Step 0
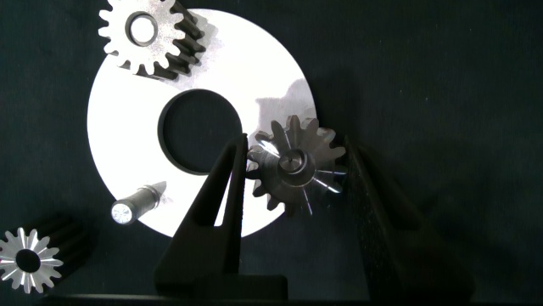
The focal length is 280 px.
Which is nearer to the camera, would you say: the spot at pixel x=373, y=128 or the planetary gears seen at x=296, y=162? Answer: The nearer one is the planetary gears seen at x=296, y=162.
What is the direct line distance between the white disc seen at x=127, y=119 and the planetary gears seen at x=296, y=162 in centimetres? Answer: Somewhere around 10.6cm.
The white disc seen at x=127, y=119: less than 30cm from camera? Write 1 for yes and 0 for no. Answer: 1
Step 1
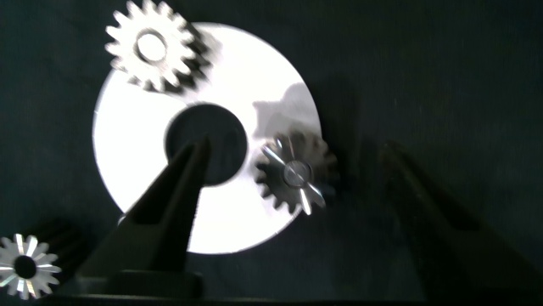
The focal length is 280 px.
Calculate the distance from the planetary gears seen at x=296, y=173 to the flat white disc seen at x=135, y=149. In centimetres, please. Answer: The distance is about 9.9cm.
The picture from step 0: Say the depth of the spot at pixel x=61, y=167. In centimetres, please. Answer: About 17.4cm.
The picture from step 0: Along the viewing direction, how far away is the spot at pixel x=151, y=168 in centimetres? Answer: 16.4cm from the camera.
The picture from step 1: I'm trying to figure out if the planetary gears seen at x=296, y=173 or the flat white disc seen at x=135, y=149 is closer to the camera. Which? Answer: The planetary gears is nearer.
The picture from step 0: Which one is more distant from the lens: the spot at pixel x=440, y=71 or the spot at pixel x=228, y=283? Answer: The spot at pixel x=440, y=71 is further.
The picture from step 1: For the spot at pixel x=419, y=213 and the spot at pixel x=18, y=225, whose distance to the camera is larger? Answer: The spot at pixel x=18, y=225 is the more distant one.
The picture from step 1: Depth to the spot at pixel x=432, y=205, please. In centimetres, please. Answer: The camera is 8.7cm from the spot at pixel x=432, y=205.
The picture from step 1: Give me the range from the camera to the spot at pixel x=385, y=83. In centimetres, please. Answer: The spot at pixel x=385, y=83 sits about 16.1cm away.
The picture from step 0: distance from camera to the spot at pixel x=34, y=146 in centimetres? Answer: 17.3cm from the camera.
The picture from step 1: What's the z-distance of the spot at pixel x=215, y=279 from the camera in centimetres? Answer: I'd say 18.5cm.
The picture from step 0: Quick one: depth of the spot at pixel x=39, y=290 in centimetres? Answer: Roughly 16.4cm from the viewpoint.
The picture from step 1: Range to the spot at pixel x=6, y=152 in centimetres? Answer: It's about 17.5cm away.
